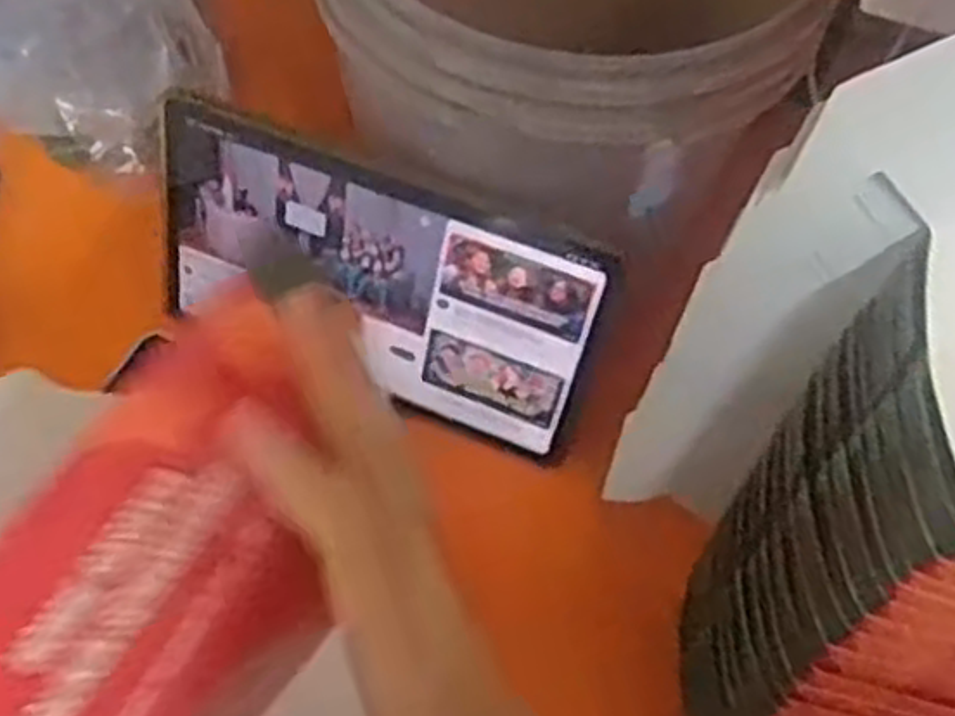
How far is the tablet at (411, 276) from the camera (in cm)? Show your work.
Opposite edges: (165, 201), (590, 365)
Real size ≈ 24.6 cm
Size in pixels = √((590 - 165)² + (365 - 201)²) = 456 px
Focal length ≈ 1130 px
Distance = focal length × real size / size in pixels = 1130 × 24.6 / 456 = 61.0 cm
